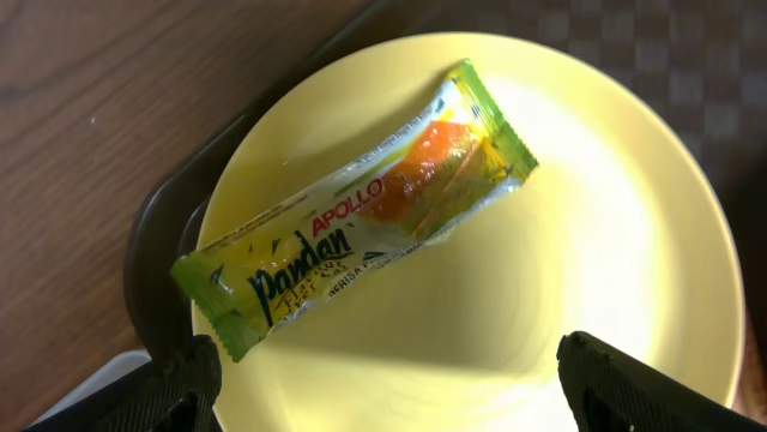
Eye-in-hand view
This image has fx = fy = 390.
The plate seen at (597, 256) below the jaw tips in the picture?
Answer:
No
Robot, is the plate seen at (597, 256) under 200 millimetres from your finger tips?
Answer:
Yes
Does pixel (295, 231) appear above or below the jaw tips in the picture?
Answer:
Above
